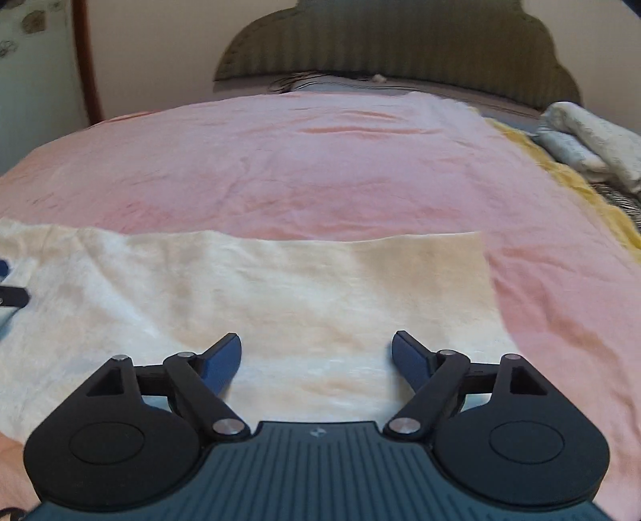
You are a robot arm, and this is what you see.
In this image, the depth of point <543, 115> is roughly 59 cm.
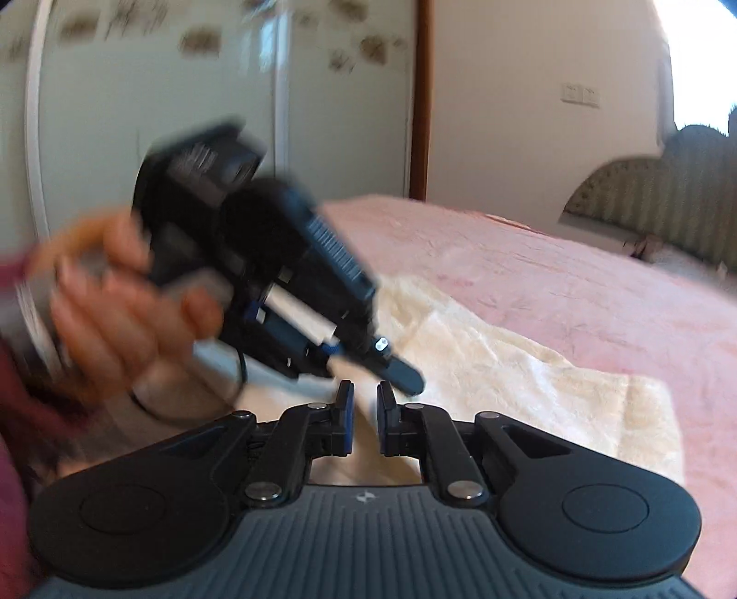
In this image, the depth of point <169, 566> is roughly 3 cm.
